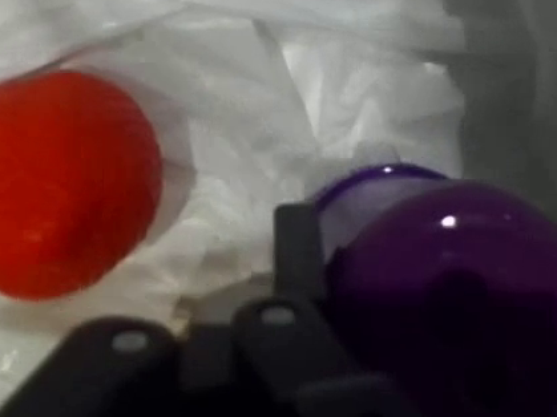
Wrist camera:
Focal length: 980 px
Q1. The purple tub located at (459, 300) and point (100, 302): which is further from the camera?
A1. The more distant is point (100, 302).

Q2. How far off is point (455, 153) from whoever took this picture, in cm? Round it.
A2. Close to 22 cm.

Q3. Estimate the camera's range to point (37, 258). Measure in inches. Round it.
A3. 7 in.

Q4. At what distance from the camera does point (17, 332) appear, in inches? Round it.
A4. Roughly 9 in.

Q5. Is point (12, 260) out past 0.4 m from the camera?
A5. No.

